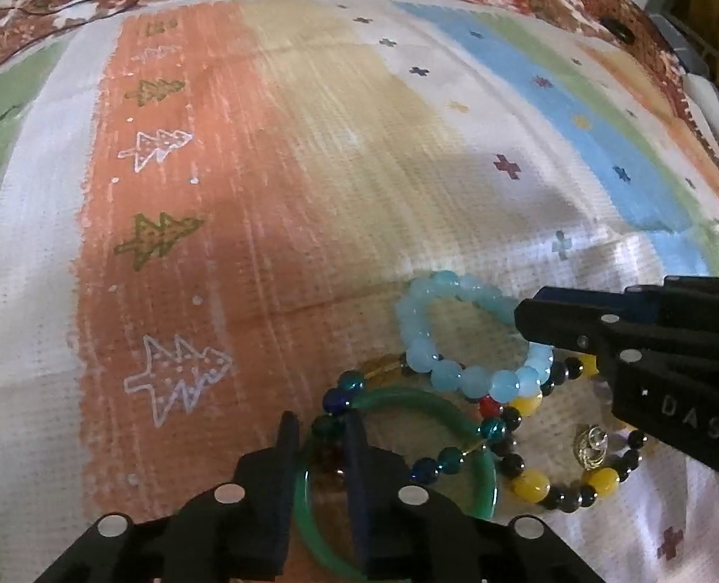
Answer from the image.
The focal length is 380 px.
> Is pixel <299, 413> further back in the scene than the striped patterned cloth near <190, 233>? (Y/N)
N
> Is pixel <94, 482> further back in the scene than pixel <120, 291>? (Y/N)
N
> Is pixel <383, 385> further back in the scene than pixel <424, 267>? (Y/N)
N
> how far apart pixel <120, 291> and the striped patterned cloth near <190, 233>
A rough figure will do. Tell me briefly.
The distance separating pixel <120, 291> and the striped patterned cloth near <190, 233> is roughly 0.04 meters.
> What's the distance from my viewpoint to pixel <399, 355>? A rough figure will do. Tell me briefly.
From the lens, pixel <399, 355> is about 0.14 meters away.
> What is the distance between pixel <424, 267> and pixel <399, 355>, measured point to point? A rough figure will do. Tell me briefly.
Measured point to point, pixel <424, 267> and pixel <399, 355> are 0.04 meters apart.
